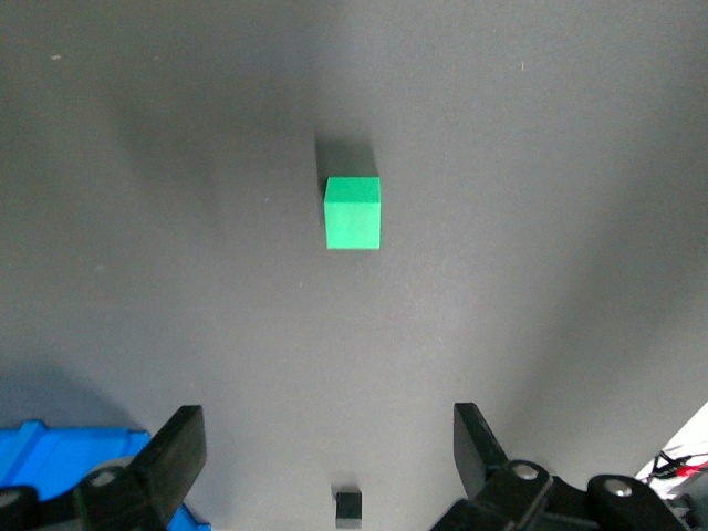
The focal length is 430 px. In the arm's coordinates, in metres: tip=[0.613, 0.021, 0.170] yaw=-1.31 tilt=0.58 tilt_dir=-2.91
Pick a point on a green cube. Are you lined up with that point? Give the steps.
Green cube: pixel (352, 198)
Going straight down, the gripper lands at: (343, 231)
Error right in the image ≈ 0.006 m
Error up in the image ≈ 0.021 m
Image right, in the arm's axes = (cos(yaw), sin(yaw)) = (cos(-1.31), sin(-1.31)) = (0.258, -0.966)
Image up, in the arm's axes = (-sin(yaw), cos(yaw)) = (0.966, 0.258)
Move = error right × image right + error up × image up = 0.006 × (0.258, -0.966) + 0.021 × (0.966, 0.258) = (0.022, 0.000) m
New position = tip + move = (0.613, 0.021) + (0.022, 0.000) = (0.635, 0.021) m
Distance to move = √(0.022² + 0.000²) = 0.022 m
Lined up (within 0.02 m)? 0.022 ≥ 0.02, so no
